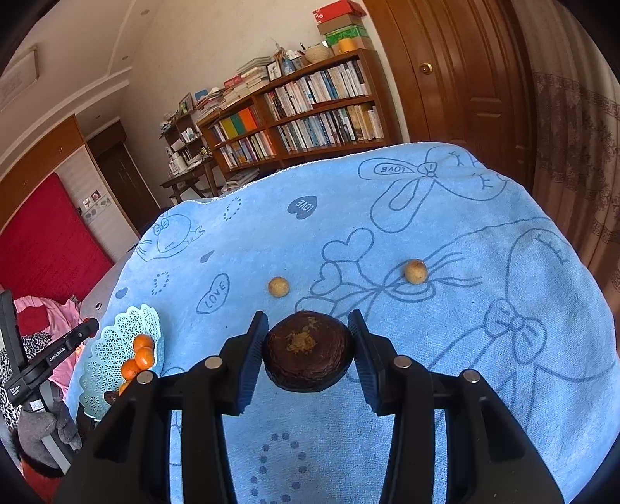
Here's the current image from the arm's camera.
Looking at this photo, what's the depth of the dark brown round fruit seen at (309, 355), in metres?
0.09 m
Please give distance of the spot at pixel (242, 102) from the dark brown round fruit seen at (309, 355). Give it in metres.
1.82 m
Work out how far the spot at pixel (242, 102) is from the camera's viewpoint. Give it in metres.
1.43 m
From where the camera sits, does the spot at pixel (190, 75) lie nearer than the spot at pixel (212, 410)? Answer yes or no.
no
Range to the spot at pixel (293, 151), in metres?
1.59 m
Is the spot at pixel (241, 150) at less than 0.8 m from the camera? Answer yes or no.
no
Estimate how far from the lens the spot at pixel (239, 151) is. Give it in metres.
1.91 m
